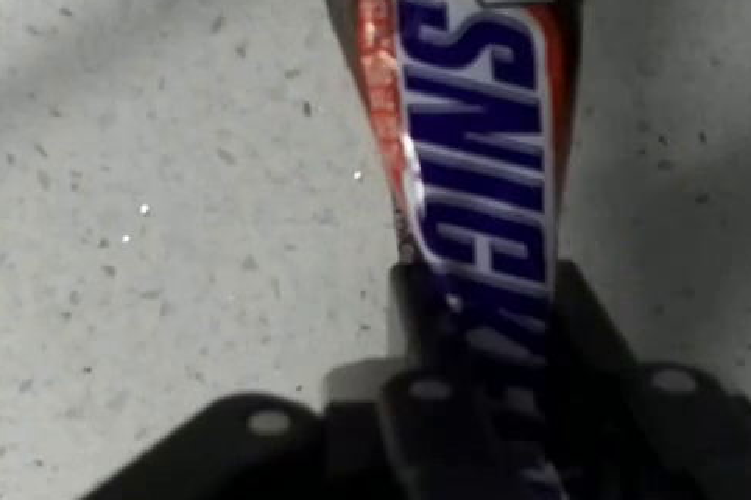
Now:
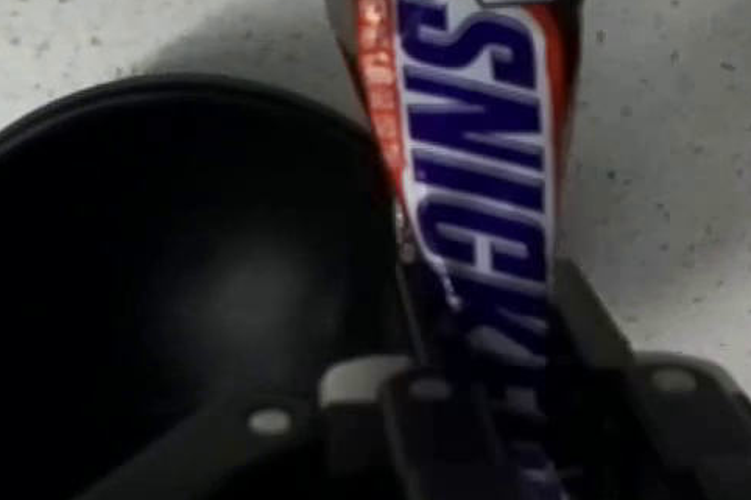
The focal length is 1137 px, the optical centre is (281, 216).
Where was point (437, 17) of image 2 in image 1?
moved
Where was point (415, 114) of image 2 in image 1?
moved
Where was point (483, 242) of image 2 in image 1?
moved
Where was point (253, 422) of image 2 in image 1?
on the gripper
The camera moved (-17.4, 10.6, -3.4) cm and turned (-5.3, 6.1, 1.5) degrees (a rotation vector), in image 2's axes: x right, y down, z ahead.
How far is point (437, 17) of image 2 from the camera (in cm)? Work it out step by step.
In image 1: it moved, so can't triangulate
Depth ≈ 14.5 cm
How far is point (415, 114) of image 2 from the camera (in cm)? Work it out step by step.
In image 1: it moved, so can't triangulate
Depth ≈ 14.7 cm
